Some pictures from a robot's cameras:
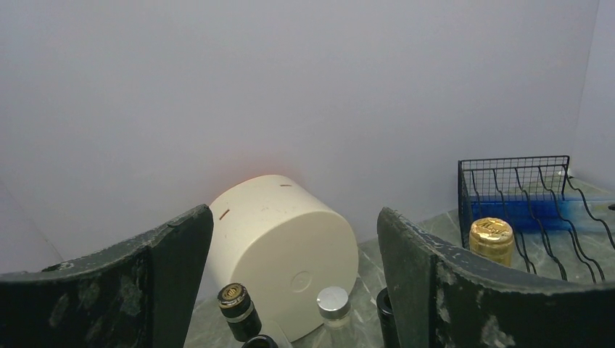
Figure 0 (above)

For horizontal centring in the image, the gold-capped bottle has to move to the left.
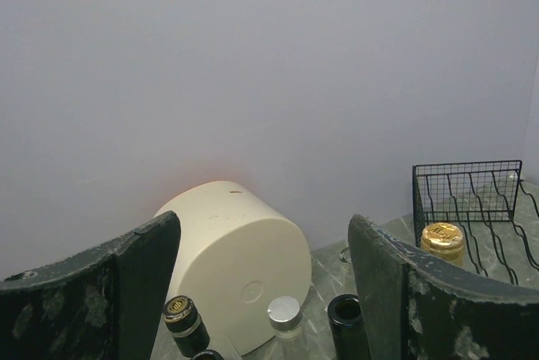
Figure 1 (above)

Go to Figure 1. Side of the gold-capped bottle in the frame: right.
